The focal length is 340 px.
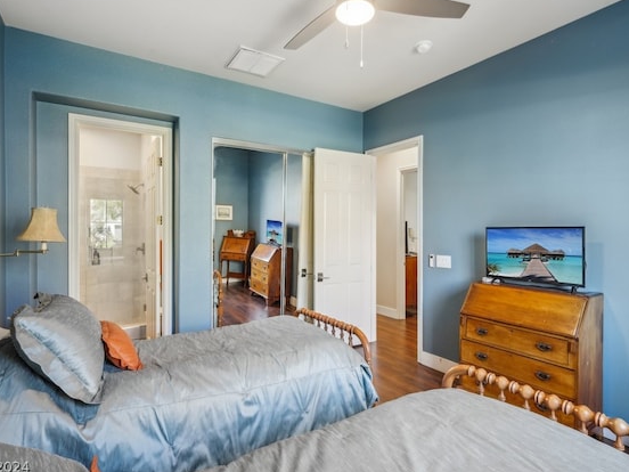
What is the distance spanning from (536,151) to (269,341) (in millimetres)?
2461

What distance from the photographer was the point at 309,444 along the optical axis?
119 centimetres

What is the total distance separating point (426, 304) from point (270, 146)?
2.36m

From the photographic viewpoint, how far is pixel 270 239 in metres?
3.94

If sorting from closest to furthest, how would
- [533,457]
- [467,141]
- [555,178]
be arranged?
1. [533,457]
2. [555,178]
3. [467,141]

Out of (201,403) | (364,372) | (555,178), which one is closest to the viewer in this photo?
(201,403)

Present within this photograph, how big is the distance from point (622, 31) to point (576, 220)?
1.26 meters

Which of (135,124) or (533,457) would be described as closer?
(533,457)

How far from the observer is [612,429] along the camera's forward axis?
1104 millimetres

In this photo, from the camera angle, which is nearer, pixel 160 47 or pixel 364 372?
pixel 364 372

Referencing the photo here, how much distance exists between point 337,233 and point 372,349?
1.41 metres

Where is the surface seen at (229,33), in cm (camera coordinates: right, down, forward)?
(-64, -154, 263)

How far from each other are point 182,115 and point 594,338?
3686 millimetres

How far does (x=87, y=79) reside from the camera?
2.85 metres

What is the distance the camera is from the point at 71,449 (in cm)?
129

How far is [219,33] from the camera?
2.63 meters

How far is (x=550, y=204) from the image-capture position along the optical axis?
256 centimetres

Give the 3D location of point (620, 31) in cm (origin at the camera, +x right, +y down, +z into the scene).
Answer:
(201, -134, 220)

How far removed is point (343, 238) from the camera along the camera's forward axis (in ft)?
13.1

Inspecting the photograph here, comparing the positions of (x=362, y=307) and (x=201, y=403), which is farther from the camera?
(x=362, y=307)

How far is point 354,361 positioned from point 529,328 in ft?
4.04

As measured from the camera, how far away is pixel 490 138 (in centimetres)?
298

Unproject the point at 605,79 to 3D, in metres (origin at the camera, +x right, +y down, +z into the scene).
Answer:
(1.97, -1.06, 2.28)
